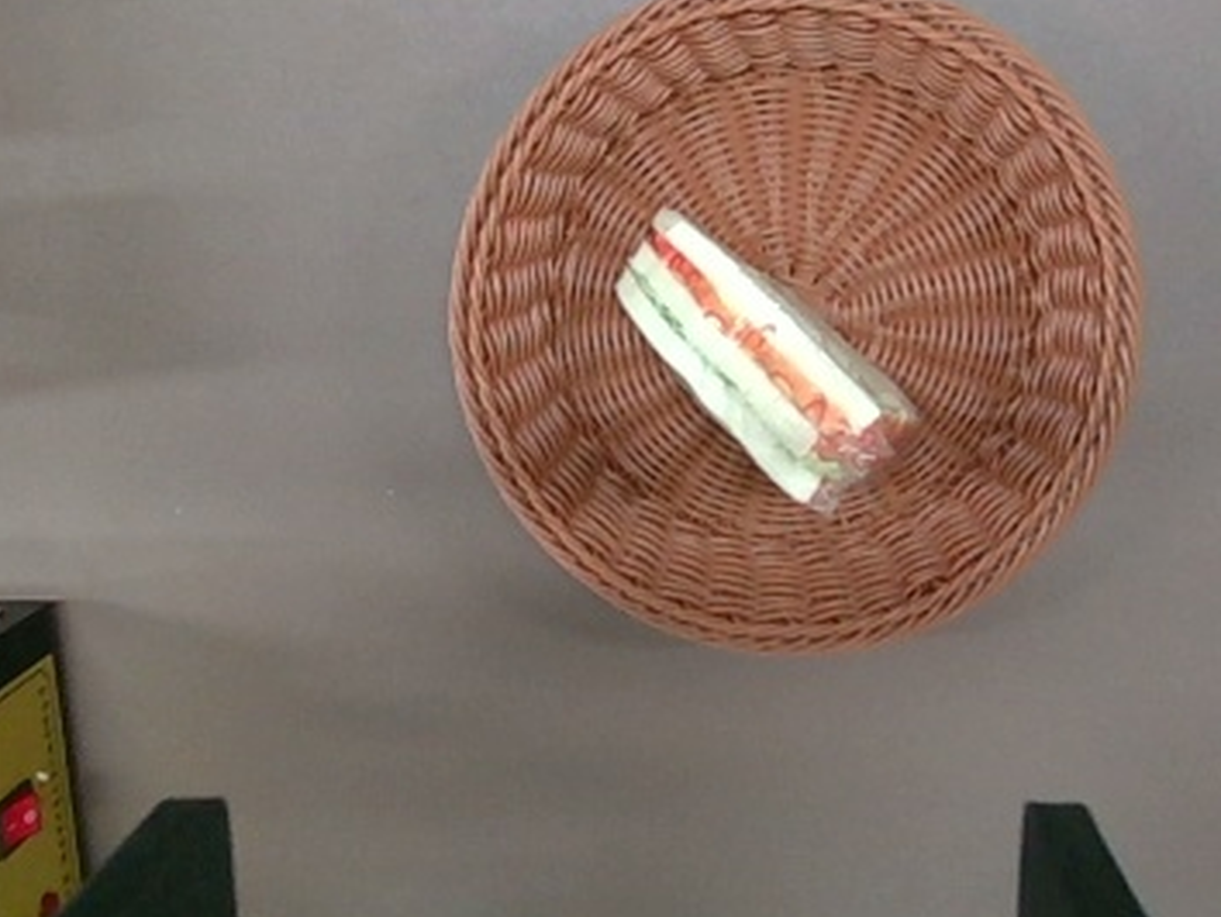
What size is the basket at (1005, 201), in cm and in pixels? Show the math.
Physical span ≈ 29.3 cm
Opposite edges: (552, 555), (1040, 68)
Span in the image = √((1040 − 552)² + (555 − 68)²) = 689 px
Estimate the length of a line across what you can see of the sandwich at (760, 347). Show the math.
Physical span ≈ 5.6 cm
Opposite edges: (704, 404), (804, 304)
Span in the image = √((804 − 704)² + (404 − 304)²) = 141 px
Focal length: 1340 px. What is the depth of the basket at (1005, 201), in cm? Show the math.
Depth = focal length × physical span ÷ span in the image = 1340 × 29.3 ÷ 689 = 57.0 cm
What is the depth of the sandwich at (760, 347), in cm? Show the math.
Depth = focal length × physical span ÷ span in the image = 1340 × 5.6 ÷ 141 = 53.2 cm
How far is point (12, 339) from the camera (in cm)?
63.2
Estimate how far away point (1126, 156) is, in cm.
60.8
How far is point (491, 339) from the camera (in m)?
0.58
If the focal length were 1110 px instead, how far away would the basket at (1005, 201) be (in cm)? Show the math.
Depth = focal length × physical span ÷ span in the image = 1110 × 29.3 ÷ 689 = 47.2 cm
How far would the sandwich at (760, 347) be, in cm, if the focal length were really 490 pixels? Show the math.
Depth = focal length × physical span ÷ span in the image = 490 × 5.6 ÷ 141 = 19.5 cm
